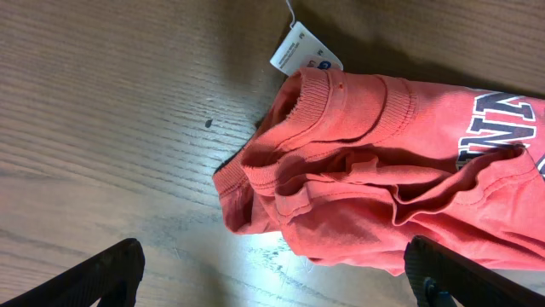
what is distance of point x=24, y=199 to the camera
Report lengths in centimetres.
That's 20.6 centimetres.

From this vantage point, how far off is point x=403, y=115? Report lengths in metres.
Roughly 0.151 metres.

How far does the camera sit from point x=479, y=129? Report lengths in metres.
Roughly 0.166 metres.

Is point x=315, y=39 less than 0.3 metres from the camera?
Yes

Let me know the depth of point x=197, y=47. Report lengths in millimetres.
Around 168 millimetres.

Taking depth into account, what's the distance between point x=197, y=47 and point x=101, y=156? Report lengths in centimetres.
Just about 10.4 centimetres.

